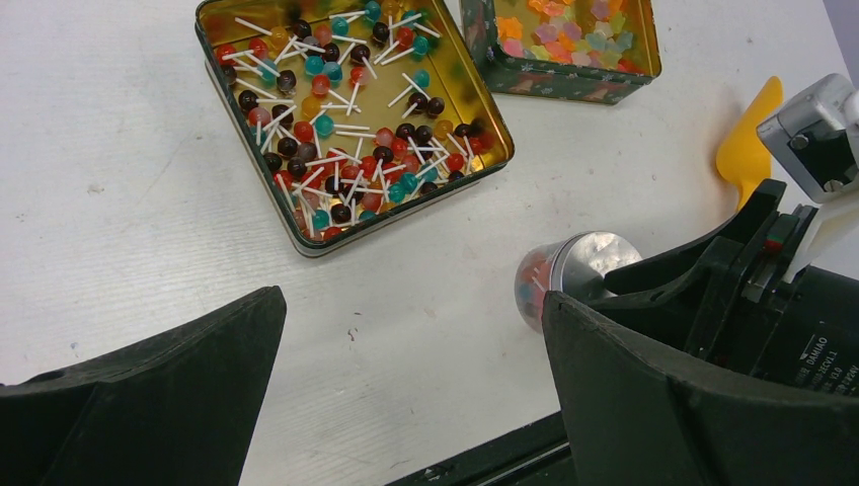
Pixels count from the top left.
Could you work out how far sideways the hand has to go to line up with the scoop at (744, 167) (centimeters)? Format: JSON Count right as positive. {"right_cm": 32.0}
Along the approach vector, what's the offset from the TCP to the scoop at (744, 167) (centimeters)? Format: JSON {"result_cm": 26.1}
